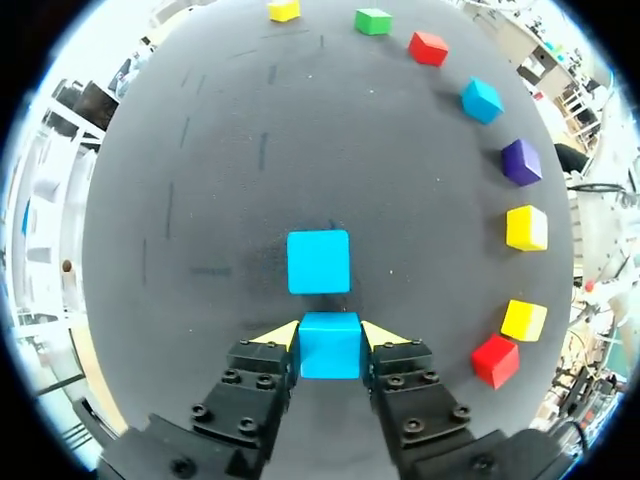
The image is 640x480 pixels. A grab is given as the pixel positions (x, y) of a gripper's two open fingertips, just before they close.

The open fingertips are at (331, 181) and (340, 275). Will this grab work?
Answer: No

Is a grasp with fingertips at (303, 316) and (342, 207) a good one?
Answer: Yes

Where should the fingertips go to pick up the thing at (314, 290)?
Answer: [[278, 262], [365, 260]]

